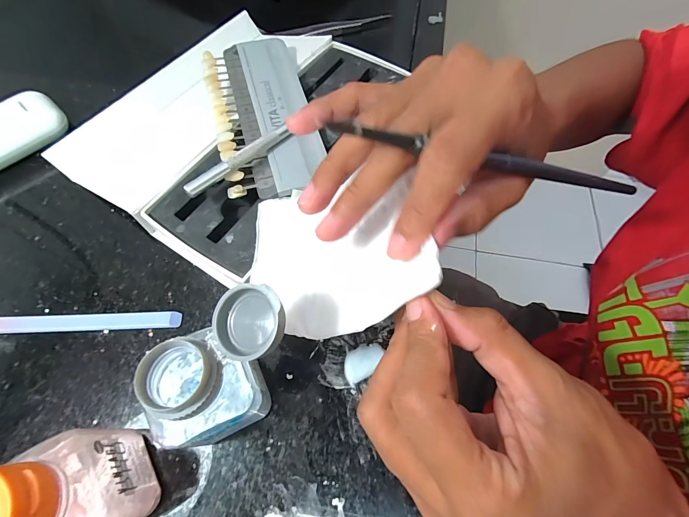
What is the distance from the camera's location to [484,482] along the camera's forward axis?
103mm

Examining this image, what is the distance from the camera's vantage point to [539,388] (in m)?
0.13

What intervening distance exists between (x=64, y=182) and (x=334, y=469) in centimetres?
26.5

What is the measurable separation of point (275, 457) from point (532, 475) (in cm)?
11.7

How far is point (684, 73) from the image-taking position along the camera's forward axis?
0.24 m

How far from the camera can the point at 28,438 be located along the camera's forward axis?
173mm

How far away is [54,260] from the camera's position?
0.22 metres

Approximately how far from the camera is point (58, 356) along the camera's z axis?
0.625 ft

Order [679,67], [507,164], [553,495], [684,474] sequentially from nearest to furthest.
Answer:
[553,495] < [507,164] < [684,474] < [679,67]

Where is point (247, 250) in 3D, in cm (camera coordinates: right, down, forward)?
(-5.7, -0.5, 19.7)

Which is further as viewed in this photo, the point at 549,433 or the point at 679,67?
the point at 679,67

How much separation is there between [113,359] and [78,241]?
0.297 ft

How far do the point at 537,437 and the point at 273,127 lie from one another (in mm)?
221

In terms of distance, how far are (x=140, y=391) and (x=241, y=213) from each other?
130 millimetres

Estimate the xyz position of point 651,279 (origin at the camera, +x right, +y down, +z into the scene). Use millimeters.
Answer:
(217, 15, 237)

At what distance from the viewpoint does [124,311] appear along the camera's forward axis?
202 millimetres

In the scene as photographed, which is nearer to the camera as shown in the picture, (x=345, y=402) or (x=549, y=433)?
(x=549, y=433)

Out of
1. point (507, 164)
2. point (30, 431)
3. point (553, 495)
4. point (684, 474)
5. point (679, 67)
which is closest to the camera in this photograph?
point (553, 495)

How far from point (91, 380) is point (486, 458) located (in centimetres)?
20.1

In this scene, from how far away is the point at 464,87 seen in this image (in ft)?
0.46

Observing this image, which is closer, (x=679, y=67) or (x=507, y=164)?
(x=507, y=164)

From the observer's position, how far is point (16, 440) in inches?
6.76

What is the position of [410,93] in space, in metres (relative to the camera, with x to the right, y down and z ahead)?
(0.030, -0.076, 0.154)
